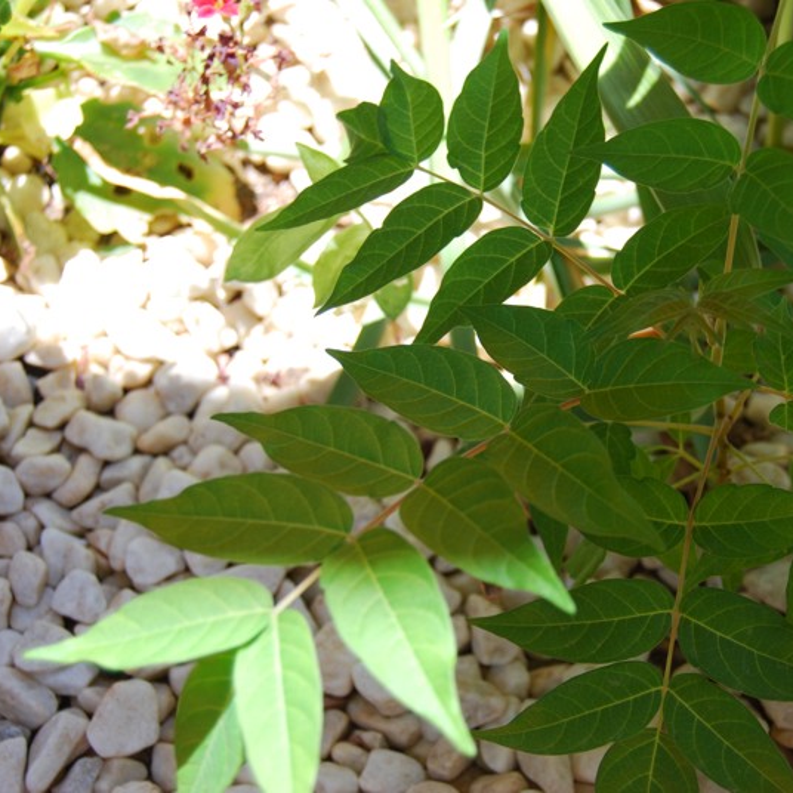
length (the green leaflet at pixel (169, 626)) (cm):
8.0
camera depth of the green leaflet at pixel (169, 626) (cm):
59.8
